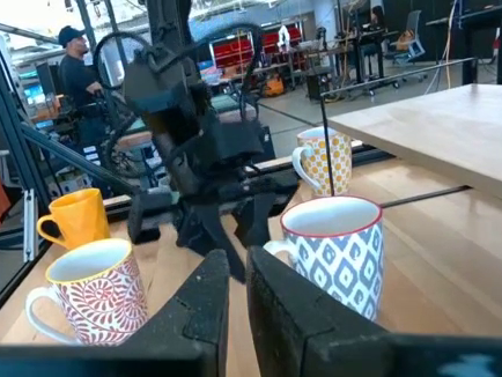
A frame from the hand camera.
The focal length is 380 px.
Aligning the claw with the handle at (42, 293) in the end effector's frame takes 151 mm left and 137 mm down.
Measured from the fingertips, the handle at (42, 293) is 284 mm away.
